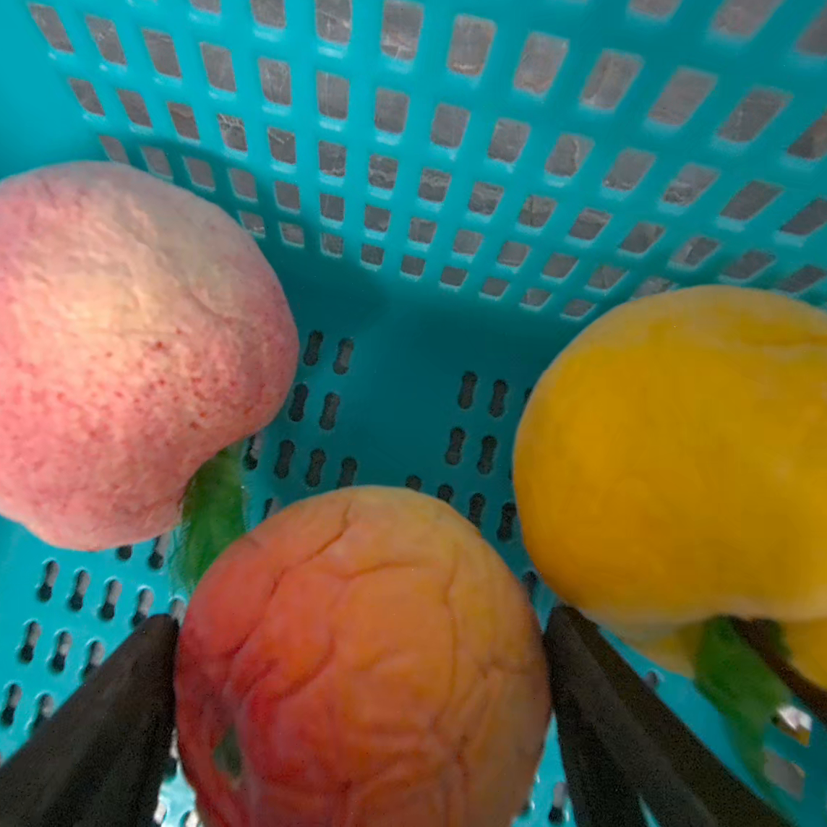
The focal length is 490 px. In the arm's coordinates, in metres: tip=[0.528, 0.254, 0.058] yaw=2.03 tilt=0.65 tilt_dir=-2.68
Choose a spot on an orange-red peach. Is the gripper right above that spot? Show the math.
Orange-red peach: at (352, 658)
Where the gripper would land: (363, 656)
Offset right in the image ≈ -0.002 m
Offset up in the image ≈ 0.008 m
Image right, in the arm's axes = (cos(yaw), sin(yaw)) = (cos(2.03), sin(2.03)) = (-0.443, 0.896)
Image up, in the arm's axes = (-sin(yaw), cos(yaw)) = (-0.896, -0.443)
Move = offset right × image right + offset up × image up = -0.002 × (-0.443, 0.896) + 0.008 × (-0.896, -0.443) = (-0.006, -0.005) m
New position = tip + move = (0.528, 0.254) + (-0.006, -0.005) = (0.522, 0.249) m
Distance to move = √((-0.006)² + (-0.005)²) = 0.008 m
Lined up (within 0.02 m)? 0.008 < 0.02, so yes
